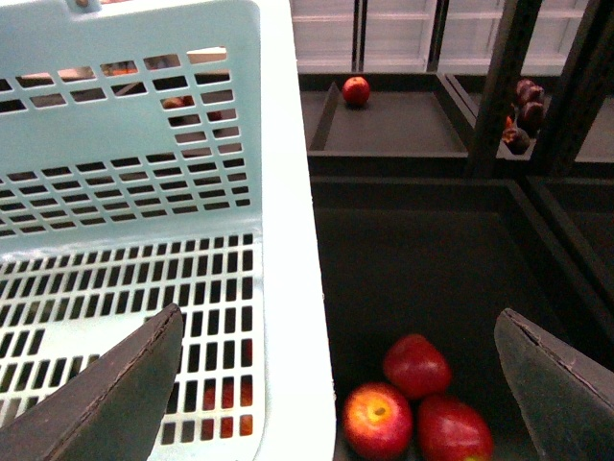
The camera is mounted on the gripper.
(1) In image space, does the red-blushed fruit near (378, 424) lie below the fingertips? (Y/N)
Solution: Y.
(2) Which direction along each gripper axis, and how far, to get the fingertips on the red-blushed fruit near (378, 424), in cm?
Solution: Shift 6.3 centimetres to the right, 28.4 centimetres down and 15.8 centimetres forward.
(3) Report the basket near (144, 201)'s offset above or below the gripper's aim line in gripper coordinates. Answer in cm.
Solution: For the arm to point straight at the basket near (144, 201), its up/down shift in gripper coordinates is 7.1 centimetres down.
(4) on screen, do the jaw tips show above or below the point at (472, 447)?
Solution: In the photo, the jaw tips are above the point at (472, 447).
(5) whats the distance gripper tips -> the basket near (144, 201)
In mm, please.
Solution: 281 millimetres, roughly.
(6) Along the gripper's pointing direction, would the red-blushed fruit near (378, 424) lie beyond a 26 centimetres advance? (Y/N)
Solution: N
